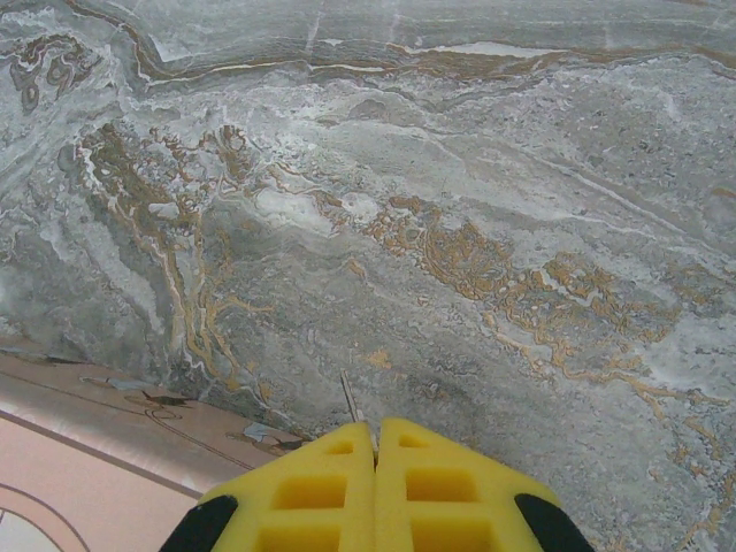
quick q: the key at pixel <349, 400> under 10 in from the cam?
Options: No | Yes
Yes
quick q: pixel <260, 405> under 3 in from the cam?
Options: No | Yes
No
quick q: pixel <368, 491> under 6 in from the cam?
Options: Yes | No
Yes
